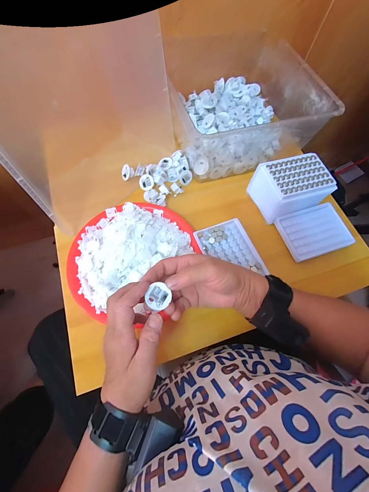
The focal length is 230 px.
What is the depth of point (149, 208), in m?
0.397
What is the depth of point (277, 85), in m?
0.456
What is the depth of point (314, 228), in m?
0.454
